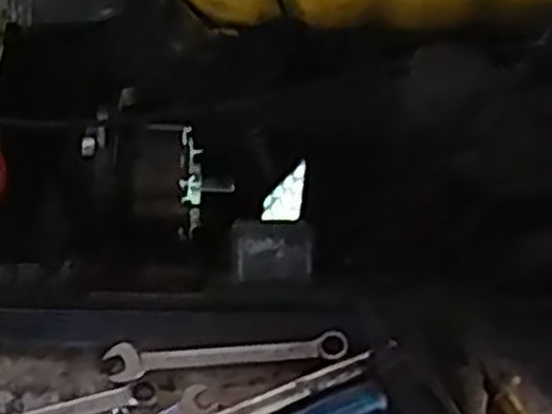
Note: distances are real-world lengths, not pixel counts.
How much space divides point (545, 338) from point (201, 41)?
0.471 m

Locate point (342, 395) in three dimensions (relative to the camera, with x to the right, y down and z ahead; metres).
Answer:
(0.042, 0.124, 0.577)

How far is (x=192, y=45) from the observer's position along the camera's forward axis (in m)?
0.977

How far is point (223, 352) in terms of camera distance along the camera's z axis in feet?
1.958

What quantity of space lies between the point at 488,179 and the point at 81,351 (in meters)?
0.391

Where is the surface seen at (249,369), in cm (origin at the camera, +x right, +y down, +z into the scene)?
(-2.0, 11.2, 59.9)

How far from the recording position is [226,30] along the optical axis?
0.936 meters

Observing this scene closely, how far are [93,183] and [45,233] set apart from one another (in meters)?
0.101

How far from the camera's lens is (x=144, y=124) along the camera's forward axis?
3.091ft

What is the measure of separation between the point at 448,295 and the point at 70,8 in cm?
45.4

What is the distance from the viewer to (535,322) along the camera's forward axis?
0.780m

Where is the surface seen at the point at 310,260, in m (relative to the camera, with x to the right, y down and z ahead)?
(0.025, 0.041, 0.676)

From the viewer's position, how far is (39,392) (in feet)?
1.905

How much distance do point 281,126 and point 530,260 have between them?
0.336 meters

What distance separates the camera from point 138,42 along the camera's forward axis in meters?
1.005

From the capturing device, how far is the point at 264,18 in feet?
3.094

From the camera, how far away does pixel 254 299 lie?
2.093 ft

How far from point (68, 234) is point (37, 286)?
344 mm
